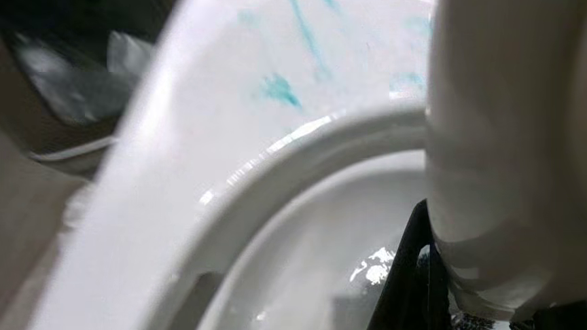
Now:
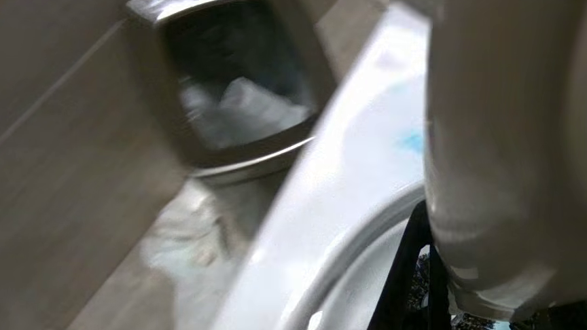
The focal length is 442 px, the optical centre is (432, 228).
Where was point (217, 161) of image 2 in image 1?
[83, 136]
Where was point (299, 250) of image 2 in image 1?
[127, 254]
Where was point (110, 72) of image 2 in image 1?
out of view
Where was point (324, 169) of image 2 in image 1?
[154, 139]
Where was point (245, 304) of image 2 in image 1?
out of view
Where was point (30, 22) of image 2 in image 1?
out of view
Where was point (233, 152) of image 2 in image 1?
[98, 125]
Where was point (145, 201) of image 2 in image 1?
[52, 189]
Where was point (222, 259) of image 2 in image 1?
hidden
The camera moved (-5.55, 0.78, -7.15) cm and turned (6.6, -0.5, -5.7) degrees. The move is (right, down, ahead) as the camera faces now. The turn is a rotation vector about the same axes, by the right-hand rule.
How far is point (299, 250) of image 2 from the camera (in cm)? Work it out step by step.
Same point in image 1: (127, 254)
Lens distortion: small
With the camera's turn undone = (127, 254) rotated by (-6.6, 0.5, 5.7) degrees = (126, 275)
Disparity in x = 126 - 299 = -173 px
Pixels from centre = 126 - 432 = -306 px
Depth = (focal length * move right - pixels from centre * move ahead) / disparity = (442 * (-5.55) - (-306) * (-7.15)) / (-173) = (-2453.1 - 2187.9) / (-173) = -4641 / (-173) = 26.8 cm
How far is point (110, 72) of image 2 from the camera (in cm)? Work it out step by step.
Same point in image 1: out of view, so can't triangulate
Depth by eye ~ 47.6 cm
